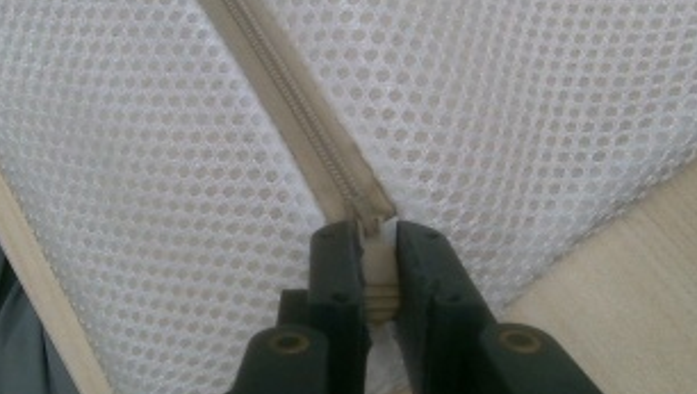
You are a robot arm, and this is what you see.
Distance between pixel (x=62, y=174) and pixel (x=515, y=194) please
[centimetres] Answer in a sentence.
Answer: The Euclidean distance from pixel (x=62, y=174) to pixel (x=515, y=194) measures 10.9 cm.
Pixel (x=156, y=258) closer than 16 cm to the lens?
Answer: Yes.
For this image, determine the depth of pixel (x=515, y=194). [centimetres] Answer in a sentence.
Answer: Judging by eye, pixel (x=515, y=194) is 11.3 cm from the camera.
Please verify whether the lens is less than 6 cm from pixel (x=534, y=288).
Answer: No.
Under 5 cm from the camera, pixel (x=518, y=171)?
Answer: No.
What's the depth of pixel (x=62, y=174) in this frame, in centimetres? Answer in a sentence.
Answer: The depth of pixel (x=62, y=174) is 12.0 cm.
